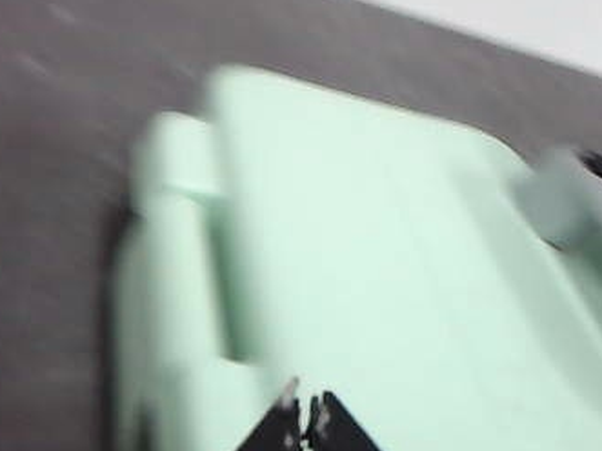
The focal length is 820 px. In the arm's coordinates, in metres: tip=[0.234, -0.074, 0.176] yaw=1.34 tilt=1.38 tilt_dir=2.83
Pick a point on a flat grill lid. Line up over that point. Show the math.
Flat grill lid: pixel (404, 333)
Spot straight below the gripper: below the image
Error right in the image ≈ 0.057 m
Error up in the image ≈ 0.113 m
Image right, in the arm's axes = (cos(yaw), sin(yaw)) = (cos(1.34), sin(1.34)) = (0.229, 0.973)
Image up, in the arm's axes = (-sin(yaw), cos(yaw)) = (-0.973, 0.229)
Move = error right × image right + error up × image up = 0.057 × (0.229, 0.973) + 0.113 × (-0.973, 0.229) = (-0.097, 0.081) m
New position = tip + move = (0.234, -0.074) + (-0.097, 0.081) = (0.137, 0.007) m
Length of the move = √((-0.097)² + 0.081²) = 0.126 m
Lined up already (within 0.02 m)? 0.126 ≥ 0.02, so no
